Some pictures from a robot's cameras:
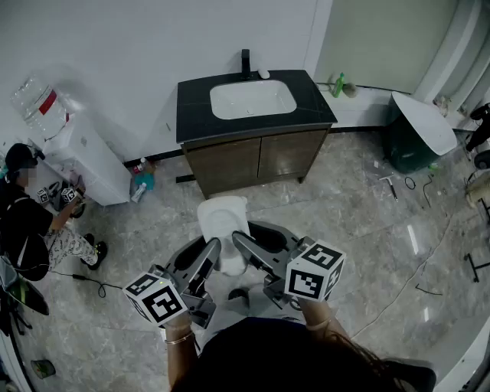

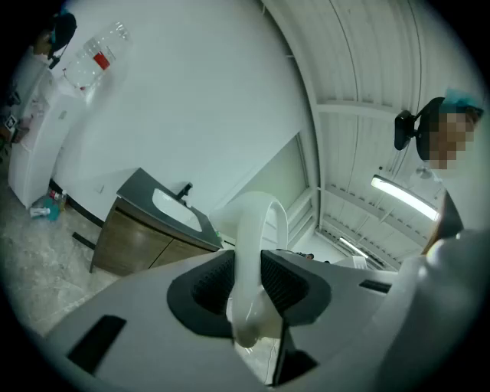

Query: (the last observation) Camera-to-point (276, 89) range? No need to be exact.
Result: Approximately 1.0 meters.
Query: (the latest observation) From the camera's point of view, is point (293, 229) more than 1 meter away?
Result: Yes.
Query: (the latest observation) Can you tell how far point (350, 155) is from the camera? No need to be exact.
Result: Approximately 1.5 meters.
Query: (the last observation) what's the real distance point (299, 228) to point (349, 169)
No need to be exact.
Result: Approximately 2.2 meters.
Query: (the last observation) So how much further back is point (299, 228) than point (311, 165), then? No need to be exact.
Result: Approximately 1.2 meters.
